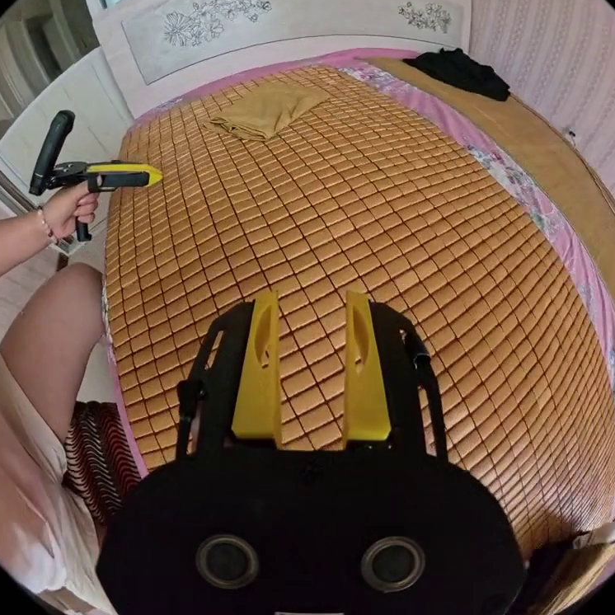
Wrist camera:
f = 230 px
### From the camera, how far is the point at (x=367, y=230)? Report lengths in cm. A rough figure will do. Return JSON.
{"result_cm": 36}

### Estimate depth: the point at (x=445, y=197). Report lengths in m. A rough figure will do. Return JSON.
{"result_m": 0.37}

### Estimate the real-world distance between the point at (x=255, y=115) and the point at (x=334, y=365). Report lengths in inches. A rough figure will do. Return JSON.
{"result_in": 25}

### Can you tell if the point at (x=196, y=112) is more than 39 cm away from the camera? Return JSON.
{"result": true}

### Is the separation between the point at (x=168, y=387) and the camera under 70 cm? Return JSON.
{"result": true}

